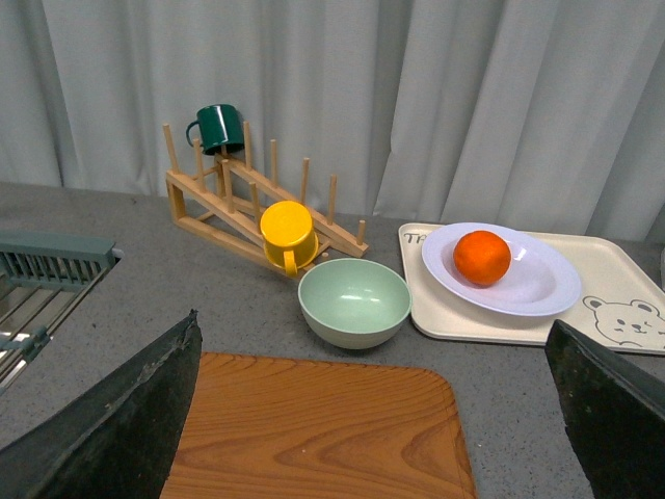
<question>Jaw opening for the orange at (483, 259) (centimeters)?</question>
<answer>7.9cm</answer>
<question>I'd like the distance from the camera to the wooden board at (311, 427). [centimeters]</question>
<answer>39.4cm</answer>
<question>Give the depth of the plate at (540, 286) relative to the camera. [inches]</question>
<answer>24.4in</answer>
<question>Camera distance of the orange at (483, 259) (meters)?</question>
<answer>0.567m</answer>
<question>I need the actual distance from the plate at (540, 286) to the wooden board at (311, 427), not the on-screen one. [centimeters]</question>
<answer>41.9cm</answer>
